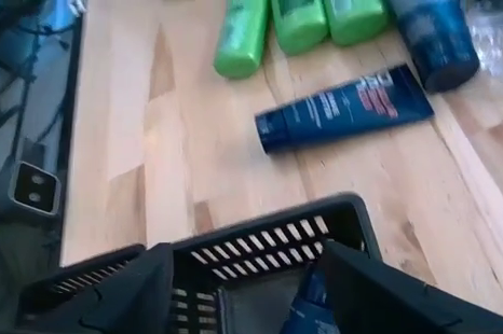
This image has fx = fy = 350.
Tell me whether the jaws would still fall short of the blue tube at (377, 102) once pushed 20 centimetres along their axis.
No.
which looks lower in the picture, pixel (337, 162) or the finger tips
The finger tips.
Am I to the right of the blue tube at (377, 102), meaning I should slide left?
No.
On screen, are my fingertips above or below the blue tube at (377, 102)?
Below.
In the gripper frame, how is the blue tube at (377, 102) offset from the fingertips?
8.5 centimetres to the right; 3.3 centimetres up; 12.2 centimetres forward.
